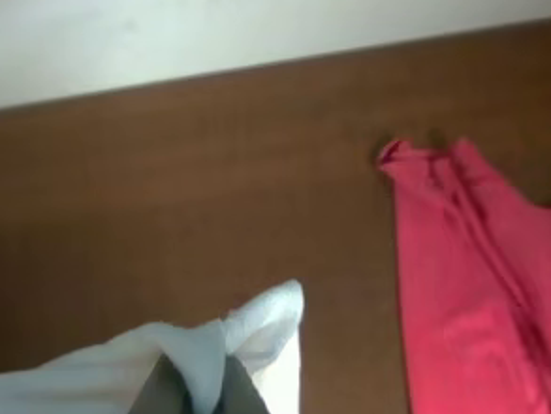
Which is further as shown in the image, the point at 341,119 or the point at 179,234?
the point at 341,119

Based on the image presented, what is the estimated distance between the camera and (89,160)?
2.110 feet

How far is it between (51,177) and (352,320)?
34.3cm

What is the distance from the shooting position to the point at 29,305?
1.910 feet

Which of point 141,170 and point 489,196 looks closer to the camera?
point 489,196

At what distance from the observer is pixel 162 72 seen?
26.34 inches

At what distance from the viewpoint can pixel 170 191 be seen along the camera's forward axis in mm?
623

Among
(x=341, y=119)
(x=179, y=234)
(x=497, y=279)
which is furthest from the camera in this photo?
(x=341, y=119)

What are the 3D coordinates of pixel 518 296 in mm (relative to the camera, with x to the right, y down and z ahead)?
(204, 75, 554)

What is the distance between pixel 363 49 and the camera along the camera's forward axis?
2.227 ft

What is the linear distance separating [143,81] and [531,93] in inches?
16.10

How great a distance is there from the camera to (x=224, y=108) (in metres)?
0.66

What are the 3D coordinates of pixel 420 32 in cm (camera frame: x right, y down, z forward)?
(15.5, -18.9, 67.2)

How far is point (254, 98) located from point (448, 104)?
200 mm

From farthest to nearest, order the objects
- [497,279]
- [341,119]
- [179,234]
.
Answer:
[341,119] > [179,234] > [497,279]

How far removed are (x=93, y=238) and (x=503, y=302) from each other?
38.4 centimetres

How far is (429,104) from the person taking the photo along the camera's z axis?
0.65m

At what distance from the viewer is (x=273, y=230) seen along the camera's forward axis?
60.1 cm

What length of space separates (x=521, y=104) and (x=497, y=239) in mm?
160

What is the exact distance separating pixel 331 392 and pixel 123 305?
0.20 meters

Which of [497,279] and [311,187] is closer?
[497,279]

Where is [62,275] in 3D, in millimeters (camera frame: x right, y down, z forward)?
(-211, 69, 593)

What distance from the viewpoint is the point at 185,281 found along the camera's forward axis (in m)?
0.58
